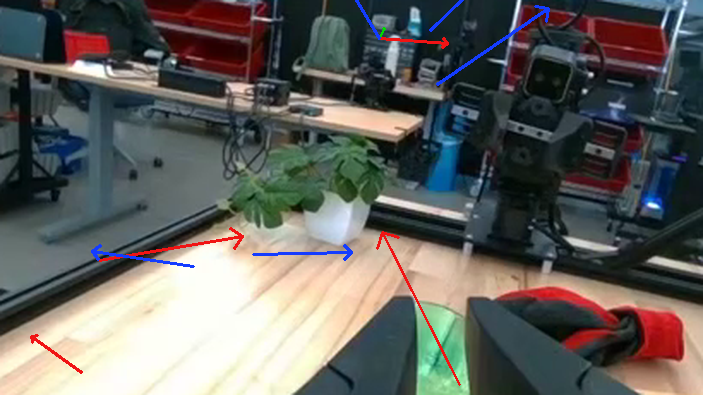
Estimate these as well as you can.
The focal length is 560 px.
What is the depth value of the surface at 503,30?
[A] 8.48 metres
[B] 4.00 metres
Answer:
B
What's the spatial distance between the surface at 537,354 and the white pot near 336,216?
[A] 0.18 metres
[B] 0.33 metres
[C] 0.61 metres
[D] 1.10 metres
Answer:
C
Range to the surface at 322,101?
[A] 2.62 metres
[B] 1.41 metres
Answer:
A
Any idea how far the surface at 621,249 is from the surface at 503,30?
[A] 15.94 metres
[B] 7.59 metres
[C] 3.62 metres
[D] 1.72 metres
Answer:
C
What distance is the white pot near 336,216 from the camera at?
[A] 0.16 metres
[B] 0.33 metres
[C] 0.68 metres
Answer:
C
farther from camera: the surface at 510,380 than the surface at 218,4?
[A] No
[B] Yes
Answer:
A
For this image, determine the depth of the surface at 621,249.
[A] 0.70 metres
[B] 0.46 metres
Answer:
A
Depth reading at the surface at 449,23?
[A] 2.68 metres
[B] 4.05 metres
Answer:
B
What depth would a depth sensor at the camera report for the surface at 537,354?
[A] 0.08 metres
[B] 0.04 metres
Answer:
A
